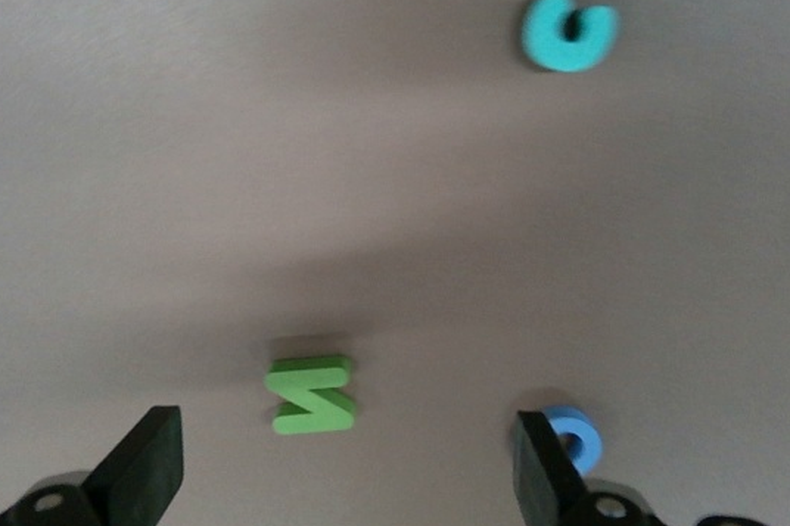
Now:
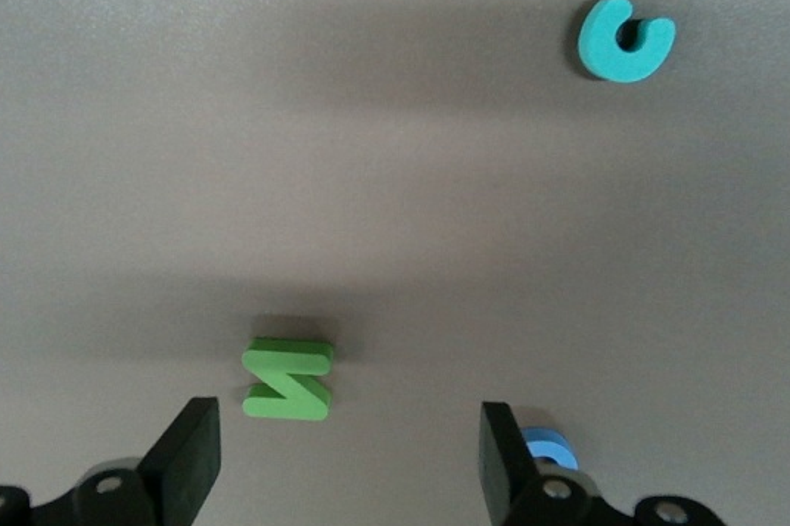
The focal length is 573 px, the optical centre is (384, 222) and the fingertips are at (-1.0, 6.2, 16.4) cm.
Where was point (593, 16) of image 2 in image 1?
[533, 15]
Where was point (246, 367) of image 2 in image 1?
[270, 389]
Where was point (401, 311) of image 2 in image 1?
[406, 315]
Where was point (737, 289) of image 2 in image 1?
[723, 246]
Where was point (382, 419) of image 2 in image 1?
[407, 419]
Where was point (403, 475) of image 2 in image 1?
[436, 470]
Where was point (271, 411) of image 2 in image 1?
[301, 427]
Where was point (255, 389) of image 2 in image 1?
[282, 408]
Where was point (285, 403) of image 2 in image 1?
[312, 418]
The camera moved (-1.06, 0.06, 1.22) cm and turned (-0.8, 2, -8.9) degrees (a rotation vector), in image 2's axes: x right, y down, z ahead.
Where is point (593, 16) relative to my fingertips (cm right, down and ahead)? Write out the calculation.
Match in image 1: (533, 15)
Lens distortion: small
Without the rotation = (533, 15) rotated by (0.8, -2, 8.9) degrees = (543, 32)
Shift in x = 543 - 593 = -50 px
Pixels from centre = 543 - 384 = 159 px
Depth = (focal length * move right - pixels from centre * move ahead) / shift = (573 * (-1.06) - 159 * 1.22) / (-50) = (-607.38 - 193.98) / (-50) = -801.36 / (-50) = 16.0 cm
Right of the camera = (x - centre x) * depth / focal length = (593 - 384) * 16.0 / 573 = 5.8 cm
Down from the camera = (y - centre y) * depth / focal length = (16 - 222) * 16.0 / 573 = -5.8 cm
From the fingertips = (right, down, depth) - fingertips = (5.8, -5.8, 16.0) - (-1.0, 6.2, 16.4) = (6.8, -12.0, -0.4) cm
Between the fingers? no
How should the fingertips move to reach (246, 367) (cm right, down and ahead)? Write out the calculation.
Match in image 1: (270, 389)
Lens distortion: small
Without the rotation = (270, 389) rotated by (0.8, -2, 8.9) degrees = (226, 360)
Shift in x = 226 - 246 = -20 px
Pixels from centre = 226 - 384 = -158 px
Depth = (focal length * move right - pixels from centre * move ahead) / shift = (573 * (-1.06) - (-158) * 1.22) / (-20) = (-607.38 - (-192.76)) / (-20) = -414.62 / (-20) = 20.7 cm
Right of the camera = (x - centre x) * depth / focal length = (246 - 384) * 20.7 / 573 = -5.0 cm
Down from the camera = (y - centre y) * depth / focal length = (367 - 222) * 20.7 / 573 = 5.2 cm
From the fingertips = (right, down, depth) - fingertips = (-5.0, 5.2, 20.7) - (-1.0, 6.2, 16.4) = (-4.0, -1.0, 4.3) cm
Between the fingers? no
